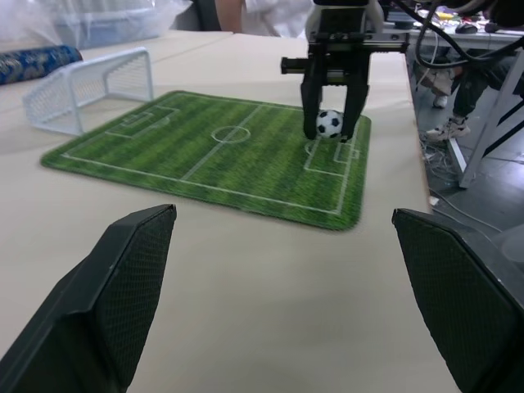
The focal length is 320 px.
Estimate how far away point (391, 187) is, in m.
0.22
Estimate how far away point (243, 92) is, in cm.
39.2
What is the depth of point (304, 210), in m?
0.19
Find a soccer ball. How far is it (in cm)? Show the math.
Location: (330, 119)
Edges: (329, 110), (329, 137)
Size in the image = 137 − 110 = 27 px
Real size ≈ 2.2 cm
Distance = focal length × real size / size in the image = 320 × 2.2 / 27 = 26.1 cm
